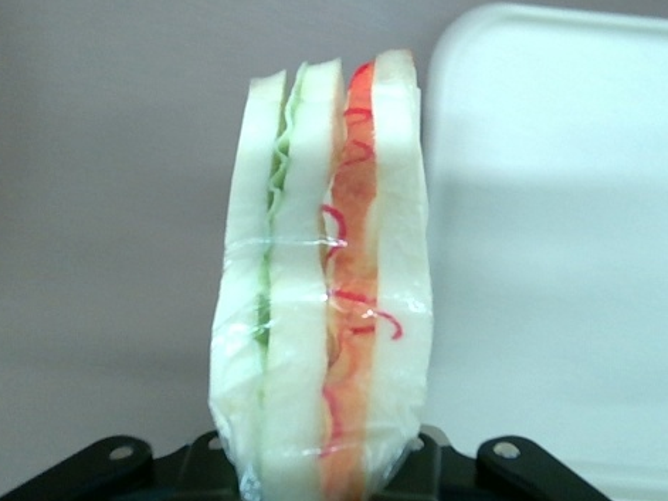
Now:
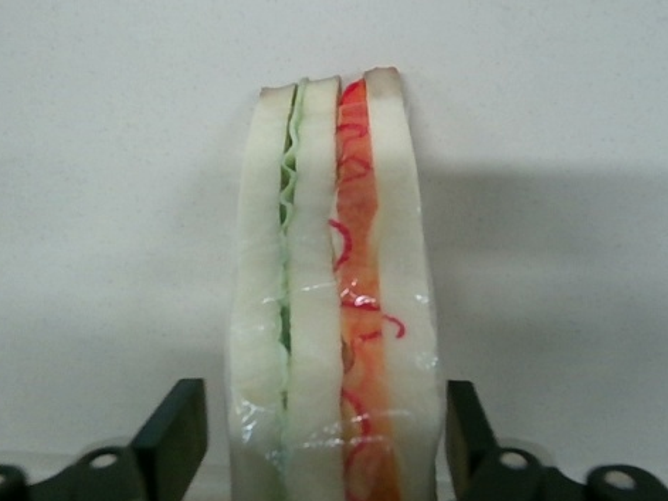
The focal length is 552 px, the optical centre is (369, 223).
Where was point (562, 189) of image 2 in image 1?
out of view
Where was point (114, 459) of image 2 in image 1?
on the gripper
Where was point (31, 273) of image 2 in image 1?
[525, 334]
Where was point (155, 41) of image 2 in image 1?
[638, 195]
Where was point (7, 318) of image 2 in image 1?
[502, 363]
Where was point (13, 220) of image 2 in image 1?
[522, 301]
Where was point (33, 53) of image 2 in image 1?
[560, 200]
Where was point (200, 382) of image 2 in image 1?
on the gripper
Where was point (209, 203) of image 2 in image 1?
[650, 292]
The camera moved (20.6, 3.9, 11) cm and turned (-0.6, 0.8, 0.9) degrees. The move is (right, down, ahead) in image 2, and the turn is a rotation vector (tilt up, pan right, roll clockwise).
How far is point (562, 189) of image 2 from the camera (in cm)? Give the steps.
In image 1: out of view, so can't triangulate
Depth ≈ 19.1 cm
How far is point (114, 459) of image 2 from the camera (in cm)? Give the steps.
In image 1: it moves with the camera, so can't triangulate
Depth ≈ 11.2 cm
